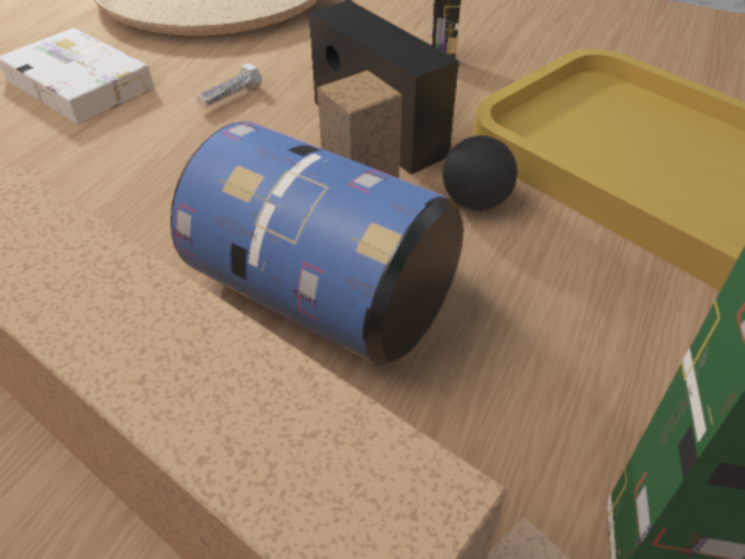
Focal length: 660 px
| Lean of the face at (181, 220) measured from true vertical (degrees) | 21 degrees |
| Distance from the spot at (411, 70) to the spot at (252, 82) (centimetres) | 14.5 cm |
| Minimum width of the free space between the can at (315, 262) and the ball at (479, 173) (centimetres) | 4.9 cm |
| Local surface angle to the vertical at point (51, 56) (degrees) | 90 degrees |
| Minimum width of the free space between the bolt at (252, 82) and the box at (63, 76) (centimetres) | 4.4 cm |
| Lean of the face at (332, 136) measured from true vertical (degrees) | 0 degrees |
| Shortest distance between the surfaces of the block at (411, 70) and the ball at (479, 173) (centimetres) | 2.2 cm |
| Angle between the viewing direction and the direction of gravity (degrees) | 45 degrees |
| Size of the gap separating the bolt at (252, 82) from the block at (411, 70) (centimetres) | 4.0 cm |
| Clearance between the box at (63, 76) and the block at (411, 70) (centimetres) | 11.3 cm |
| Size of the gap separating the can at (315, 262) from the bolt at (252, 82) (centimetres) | 12.1 cm |
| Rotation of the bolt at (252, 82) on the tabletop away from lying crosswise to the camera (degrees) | 49 degrees |
